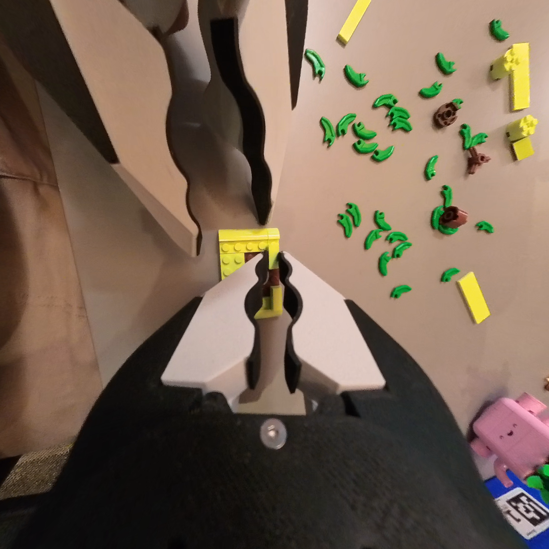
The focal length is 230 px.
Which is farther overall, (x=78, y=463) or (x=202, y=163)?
(x=202, y=163)

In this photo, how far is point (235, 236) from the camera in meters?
0.151

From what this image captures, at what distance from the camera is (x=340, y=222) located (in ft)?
0.566

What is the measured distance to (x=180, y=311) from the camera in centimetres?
8.8

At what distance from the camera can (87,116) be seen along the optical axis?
0.069 meters

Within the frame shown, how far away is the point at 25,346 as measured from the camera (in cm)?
16.8

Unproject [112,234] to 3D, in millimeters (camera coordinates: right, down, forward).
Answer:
(-100, -24, 141)

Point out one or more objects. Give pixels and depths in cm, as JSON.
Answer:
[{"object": "lime base plate", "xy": [234, 252], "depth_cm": 15.4}]

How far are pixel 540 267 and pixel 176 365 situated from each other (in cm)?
33.2

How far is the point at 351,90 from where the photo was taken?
16.4 cm

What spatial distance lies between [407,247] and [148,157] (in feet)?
0.614

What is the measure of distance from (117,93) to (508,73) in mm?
277

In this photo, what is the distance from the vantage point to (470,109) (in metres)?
0.187

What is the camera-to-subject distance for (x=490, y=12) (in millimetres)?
179

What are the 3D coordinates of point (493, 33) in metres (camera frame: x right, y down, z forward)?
(0.172, -0.190, 0.181)

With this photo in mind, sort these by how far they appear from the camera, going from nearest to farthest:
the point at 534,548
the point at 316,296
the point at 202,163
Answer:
the point at 316,296 < the point at 202,163 < the point at 534,548

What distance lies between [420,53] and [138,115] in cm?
21.2

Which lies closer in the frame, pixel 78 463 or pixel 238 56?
pixel 78 463
